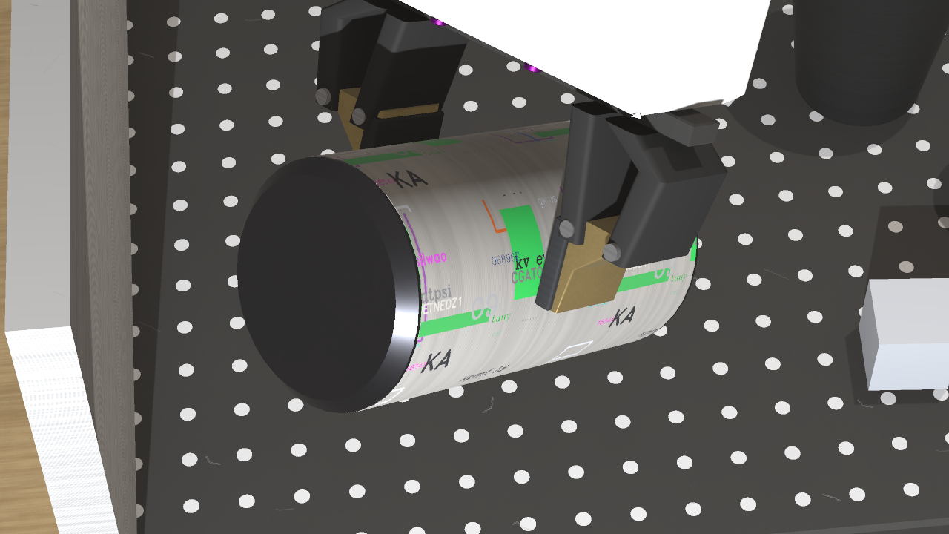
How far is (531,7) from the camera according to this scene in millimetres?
586

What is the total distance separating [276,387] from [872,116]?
0.926ft

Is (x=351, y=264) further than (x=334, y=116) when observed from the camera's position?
No

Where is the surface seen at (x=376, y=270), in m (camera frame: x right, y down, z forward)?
(-0.024, 0.001, 0.580)

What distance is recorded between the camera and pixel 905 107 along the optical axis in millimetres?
1007

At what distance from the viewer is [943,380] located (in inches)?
36.27

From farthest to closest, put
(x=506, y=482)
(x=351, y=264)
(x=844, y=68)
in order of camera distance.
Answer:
(x=844, y=68), (x=506, y=482), (x=351, y=264)

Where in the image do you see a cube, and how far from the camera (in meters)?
(906, 334), 0.904 meters

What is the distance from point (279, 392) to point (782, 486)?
0.654 feet

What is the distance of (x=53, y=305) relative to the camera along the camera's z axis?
722mm

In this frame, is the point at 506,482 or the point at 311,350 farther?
the point at 506,482

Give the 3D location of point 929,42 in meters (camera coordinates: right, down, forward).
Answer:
(0.187, -0.092, 0.966)

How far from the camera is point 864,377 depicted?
93.0 cm

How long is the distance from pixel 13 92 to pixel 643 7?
28.7cm

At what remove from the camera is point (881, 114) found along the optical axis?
3.288 ft

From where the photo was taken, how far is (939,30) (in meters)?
0.964

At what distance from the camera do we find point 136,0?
1054 mm
